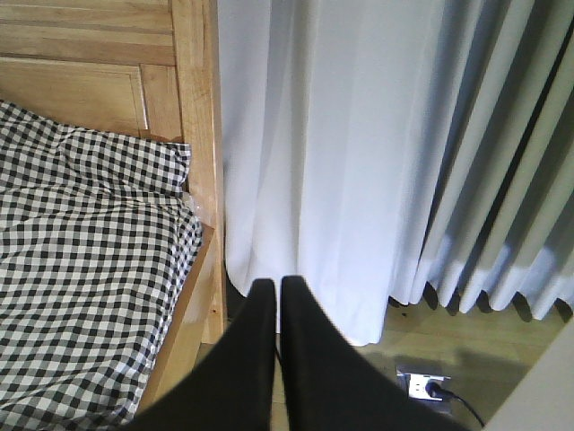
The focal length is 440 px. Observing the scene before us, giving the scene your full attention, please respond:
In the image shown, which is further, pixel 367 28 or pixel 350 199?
pixel 350 199

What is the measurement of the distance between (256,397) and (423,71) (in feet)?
2.833

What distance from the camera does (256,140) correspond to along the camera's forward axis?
0.965 metres

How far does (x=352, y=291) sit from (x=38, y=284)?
693 millimetres

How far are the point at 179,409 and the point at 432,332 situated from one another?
1.346 metres

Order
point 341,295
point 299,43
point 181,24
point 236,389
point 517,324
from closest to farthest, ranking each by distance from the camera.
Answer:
point 236,389, point 181,24, point 299,43, point 341,295, point 517,324

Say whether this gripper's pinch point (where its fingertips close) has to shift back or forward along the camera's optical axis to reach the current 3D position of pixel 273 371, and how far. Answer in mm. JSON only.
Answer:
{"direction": "back", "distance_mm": 38}

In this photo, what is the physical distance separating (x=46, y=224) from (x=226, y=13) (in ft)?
1.604

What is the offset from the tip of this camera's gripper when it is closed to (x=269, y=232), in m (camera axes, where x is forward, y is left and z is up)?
(0.900, 0.017, -0.052)

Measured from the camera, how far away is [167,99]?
2.691 feet

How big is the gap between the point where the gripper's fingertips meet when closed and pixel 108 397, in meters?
0.511

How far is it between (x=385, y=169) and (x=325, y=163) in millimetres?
130

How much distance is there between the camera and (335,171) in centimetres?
95.0

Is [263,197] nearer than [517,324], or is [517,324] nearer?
[263,197]

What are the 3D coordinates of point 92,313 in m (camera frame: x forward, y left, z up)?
(0.608, 0.249, -0.159)

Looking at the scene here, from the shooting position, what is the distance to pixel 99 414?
0.529m

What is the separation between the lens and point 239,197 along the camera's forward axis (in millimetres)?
1005

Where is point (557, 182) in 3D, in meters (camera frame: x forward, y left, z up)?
(1.051, -0.658, 0.033)

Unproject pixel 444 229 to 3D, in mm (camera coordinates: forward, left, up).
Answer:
(1143, -430, -84)

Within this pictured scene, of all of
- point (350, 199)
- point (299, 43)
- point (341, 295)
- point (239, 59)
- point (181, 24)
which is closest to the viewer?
point (181, 24)

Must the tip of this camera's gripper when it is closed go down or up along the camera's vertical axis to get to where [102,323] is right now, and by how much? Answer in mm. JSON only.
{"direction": "down", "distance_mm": 139}

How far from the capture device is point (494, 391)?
1132mm

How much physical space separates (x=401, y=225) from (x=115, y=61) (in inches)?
26.48

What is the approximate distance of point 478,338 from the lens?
1.264 meters

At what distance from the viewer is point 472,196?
44.32 inches

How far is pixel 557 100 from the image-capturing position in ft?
3.037

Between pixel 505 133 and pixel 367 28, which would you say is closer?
pixel 367 28
